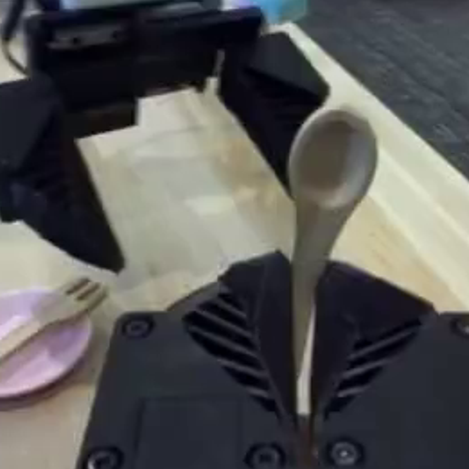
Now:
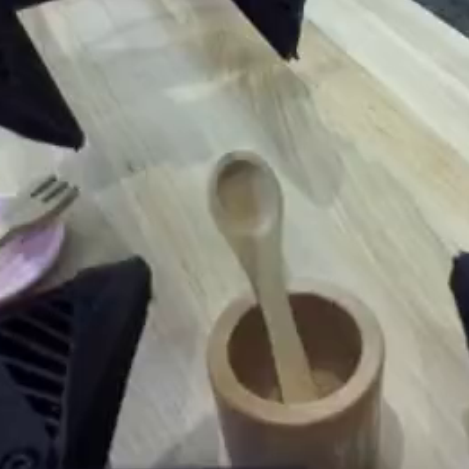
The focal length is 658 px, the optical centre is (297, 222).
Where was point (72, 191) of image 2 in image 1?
[103, 292]
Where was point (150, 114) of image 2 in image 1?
[174, 221]
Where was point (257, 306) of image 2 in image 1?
hidden
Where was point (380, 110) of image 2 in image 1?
[379, 238]
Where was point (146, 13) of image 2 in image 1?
[179, 125]
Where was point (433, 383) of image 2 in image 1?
out of view
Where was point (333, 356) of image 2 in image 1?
out of view
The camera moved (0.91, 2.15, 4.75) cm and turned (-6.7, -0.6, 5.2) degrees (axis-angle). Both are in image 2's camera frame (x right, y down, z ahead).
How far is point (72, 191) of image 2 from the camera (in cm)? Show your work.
Same point in image 1: (103, 292)
Lens distortion: small
With the camera's turn undone = (103, 292) rotated by (6.7, 0.6, -5.2) degrees = (115, 232)
Parallax in x = 115 - 72 = 43 px
Pixels from centre = 115 - 297 = -182 px
Depth = (focal length * move right - pixels from centre * move ahead) / parallax = (658 * 0.91 - (-182) * 4.75) / 43 = (598.78 - (-864.5)) / 43 = 1463.28 / 43 = 34.0 cm
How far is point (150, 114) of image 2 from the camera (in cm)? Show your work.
Same point in image 1: (174, 221)
Lens distortion: small
With the camera's turn undone = (174, 221) rotated by (6.7, 0.6, -5.2) degrees = (177, 155)
Parallax in y = 155 - 114 = 41 px
Pixels from centre = 155 - 222 = -67 px
Depth = (focal length * move down - pixels from centre * move ahead) / parallax = (658 * 2.15 - (-67) * 4.75) / 41 = (1414.7 - (-318.25)) / 41 = 1732.95 / 41 = 42.3 cm
